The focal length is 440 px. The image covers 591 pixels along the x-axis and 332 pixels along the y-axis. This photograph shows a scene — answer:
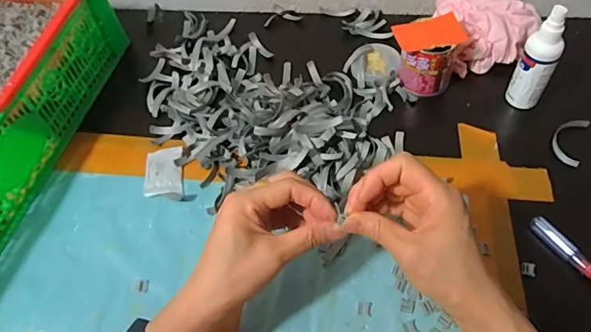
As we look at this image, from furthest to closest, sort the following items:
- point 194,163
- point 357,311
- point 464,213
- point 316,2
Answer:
1. point 316,2
2. point 194,163
3. point 357,311
4. point 464,213

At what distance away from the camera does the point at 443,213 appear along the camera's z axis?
0.30 metres

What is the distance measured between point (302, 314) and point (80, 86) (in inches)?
15.82

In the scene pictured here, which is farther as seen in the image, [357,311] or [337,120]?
[337,120]

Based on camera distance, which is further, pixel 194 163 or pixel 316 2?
pixel 316 2

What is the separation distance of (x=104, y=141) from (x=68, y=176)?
58mm

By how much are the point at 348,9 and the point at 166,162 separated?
1.140ft

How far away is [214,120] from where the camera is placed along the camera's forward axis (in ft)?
1.79

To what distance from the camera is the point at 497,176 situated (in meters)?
0.47

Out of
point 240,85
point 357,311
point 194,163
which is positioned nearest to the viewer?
point 357,311

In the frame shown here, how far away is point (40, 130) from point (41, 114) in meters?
0.02

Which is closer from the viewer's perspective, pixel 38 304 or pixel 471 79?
pixel 38 304

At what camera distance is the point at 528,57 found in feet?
1.54

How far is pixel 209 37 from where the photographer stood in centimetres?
64.8

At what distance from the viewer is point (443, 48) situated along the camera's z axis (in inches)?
19.54

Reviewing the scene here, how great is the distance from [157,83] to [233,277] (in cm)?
35.8

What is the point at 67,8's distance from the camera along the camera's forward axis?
0.53 m

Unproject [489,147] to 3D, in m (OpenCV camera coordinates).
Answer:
(0.223, -0.021, 0.494)

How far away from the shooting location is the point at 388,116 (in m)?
0.54

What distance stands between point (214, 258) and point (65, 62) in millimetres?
364

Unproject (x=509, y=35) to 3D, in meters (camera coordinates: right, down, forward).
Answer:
(0.269, -0.164, 0.539)

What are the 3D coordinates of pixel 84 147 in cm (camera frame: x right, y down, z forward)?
(-24.9, -2.2, 55.5)

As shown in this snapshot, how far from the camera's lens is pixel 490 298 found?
0.967ft
